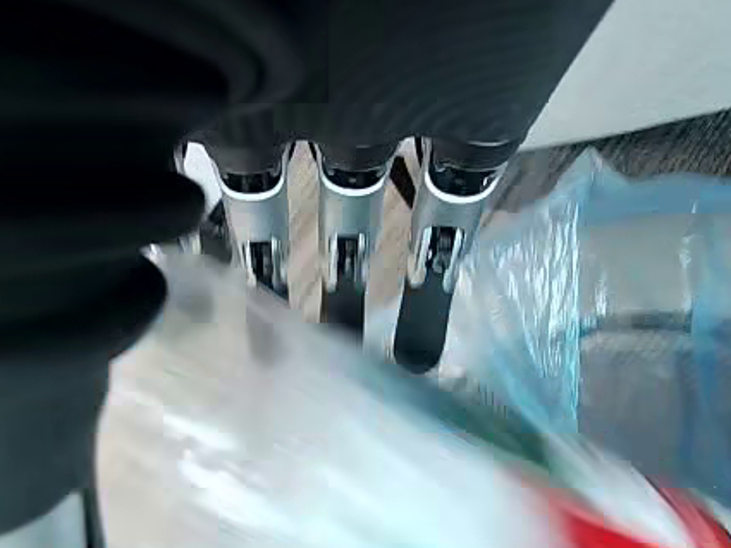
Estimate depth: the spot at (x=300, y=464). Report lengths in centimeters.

roughly 11.0 cm

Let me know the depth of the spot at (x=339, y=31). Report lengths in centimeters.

roughly 6.6 cm

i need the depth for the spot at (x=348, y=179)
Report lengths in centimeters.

roughly 12.7 cm

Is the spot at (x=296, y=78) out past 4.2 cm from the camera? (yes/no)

yes

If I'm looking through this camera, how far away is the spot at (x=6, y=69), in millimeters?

roughly 40 mm

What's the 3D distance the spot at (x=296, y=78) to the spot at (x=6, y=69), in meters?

roughly 0.036 m

